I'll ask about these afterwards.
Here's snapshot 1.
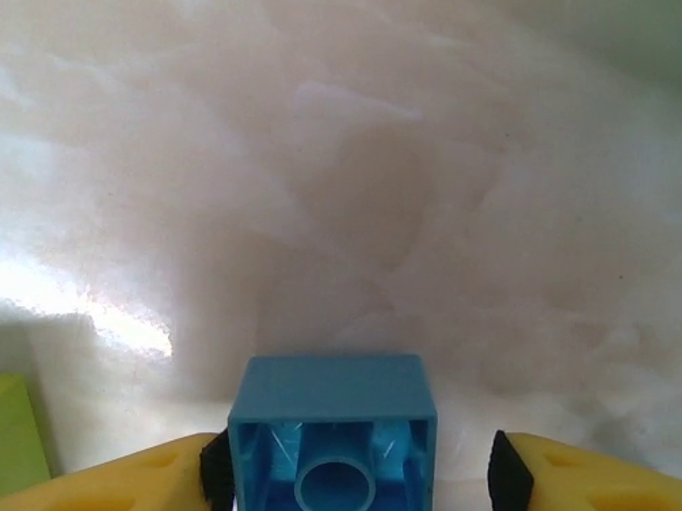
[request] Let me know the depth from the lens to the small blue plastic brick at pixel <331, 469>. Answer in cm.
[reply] The range from the camera to the small blue plastic brick at pixel <331, 469> is 9.4 cm.
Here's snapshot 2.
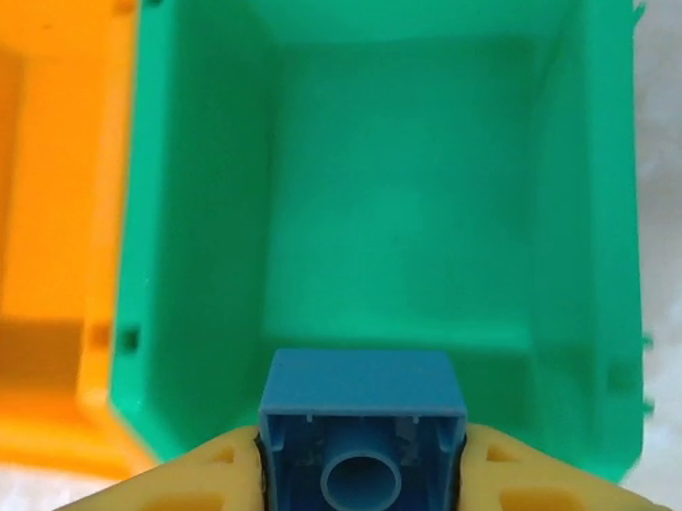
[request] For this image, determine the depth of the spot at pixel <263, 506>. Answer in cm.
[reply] The spot at pixel <263, 506> sits 7.0 cm from the camera.
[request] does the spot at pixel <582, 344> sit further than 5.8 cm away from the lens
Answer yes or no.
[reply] Yes
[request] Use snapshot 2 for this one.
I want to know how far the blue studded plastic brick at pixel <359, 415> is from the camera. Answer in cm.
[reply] Judging by eye, the blue studded plastic brick at pixel <359, 415> is 8.0 cm from the camera.
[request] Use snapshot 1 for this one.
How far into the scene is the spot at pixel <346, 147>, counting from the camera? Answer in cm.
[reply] From where the picture was taken, the spot at pixel <346, 147> is about 9.2 cm away.
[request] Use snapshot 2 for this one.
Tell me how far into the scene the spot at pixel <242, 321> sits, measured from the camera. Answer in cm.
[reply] The spot at pixel <242, 321> lies at roughly 18.5 cm from the camera.
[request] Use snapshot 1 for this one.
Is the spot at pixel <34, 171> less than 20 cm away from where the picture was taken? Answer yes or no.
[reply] Yes
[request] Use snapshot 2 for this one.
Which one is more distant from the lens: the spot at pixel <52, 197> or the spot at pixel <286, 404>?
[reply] Depth comparison of the spot at pixel <52, 197> and the spot at pixel <286, 404>: the farther is the spot at pixel <52, 197>.
